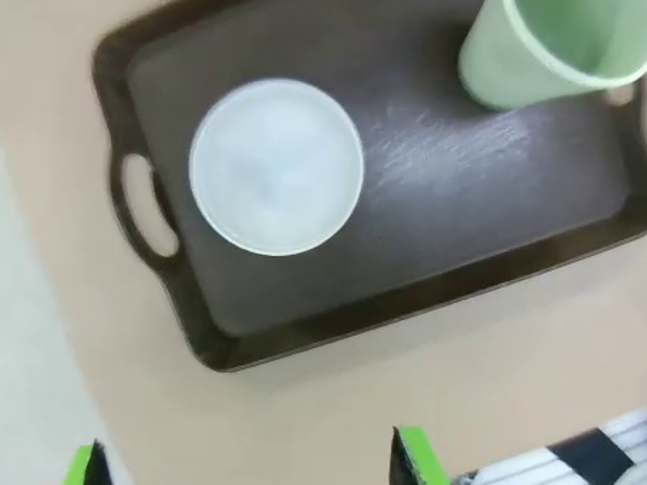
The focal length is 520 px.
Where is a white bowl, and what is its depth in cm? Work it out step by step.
Location: (277, 158)
Edges: (276, 80), (276, 255)
Size in pixels = 255 - 80 = 175 px
Actual size: about 11.7 cm
Distance from the camera = focal length * actual size / size in pixels = 520 * 11.7 / 175 = 34.8 cm
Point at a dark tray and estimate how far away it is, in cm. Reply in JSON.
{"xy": [484, 199], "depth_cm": 36.3}
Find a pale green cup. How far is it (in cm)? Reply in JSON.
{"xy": [572, 16], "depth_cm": 24.3}
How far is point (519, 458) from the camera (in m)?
0.56
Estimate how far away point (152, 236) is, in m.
0.40
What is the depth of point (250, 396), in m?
0.42
